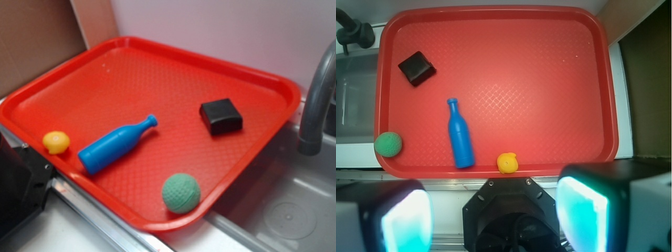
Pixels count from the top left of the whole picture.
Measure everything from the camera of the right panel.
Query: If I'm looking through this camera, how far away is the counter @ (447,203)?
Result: 29 centimetres.
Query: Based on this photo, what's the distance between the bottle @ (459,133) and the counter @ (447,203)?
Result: 12 centimetres.
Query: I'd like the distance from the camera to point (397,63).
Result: 30 centimetres.
